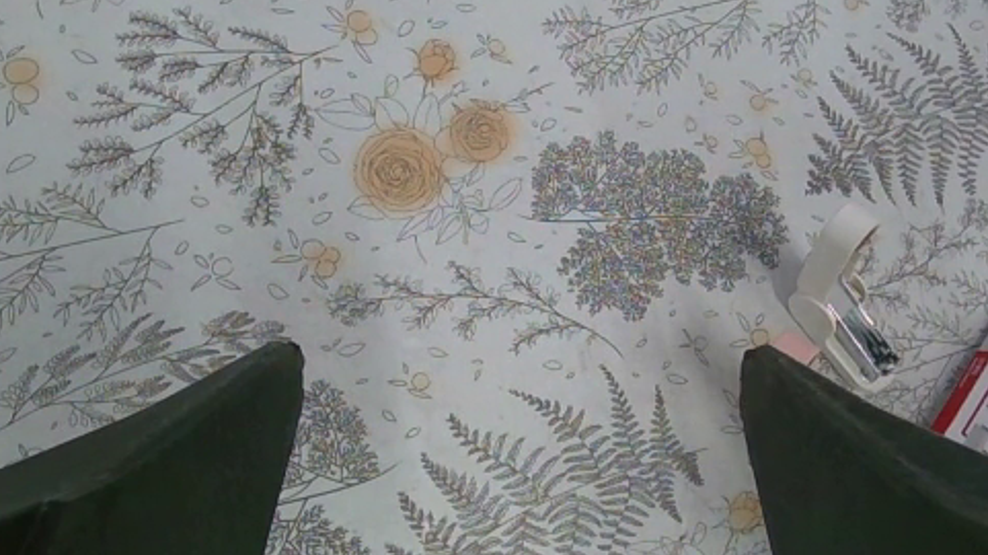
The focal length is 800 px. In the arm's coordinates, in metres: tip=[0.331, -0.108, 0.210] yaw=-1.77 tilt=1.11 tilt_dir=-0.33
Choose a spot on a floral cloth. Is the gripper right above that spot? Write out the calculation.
Floral cloth: at (471, 72)
Going straight down, the gripper lands at: (402, 400)
Error right in the image ≈ 0.025 m
Error up in the image ≈ 0.149 m
Image right, in the arm's axes = (cos(yaw), sin(yaw)) = (cos(-1.77), sin(-1.77)) = (-0.198, -0.980)
Image up, in the arm's axes = (-sin(yaw), cos(yaw)) = (0.980, -0.198)
Move = error right × image right + error up × image up = 0.025 × (-0.198, -0.980) + 0.149 × (0.980, -0.198) = (0.141, -0.054) m
New position = tip + move = (0.331, -0.108) + (0.141, -0.054) = (0.472, -0.162) m
Length of the move = √(0.141² + (-0.054)²) = 0.151 m
Lined up (within 0.02 m)? 0.151 ≥ 0.02, so no
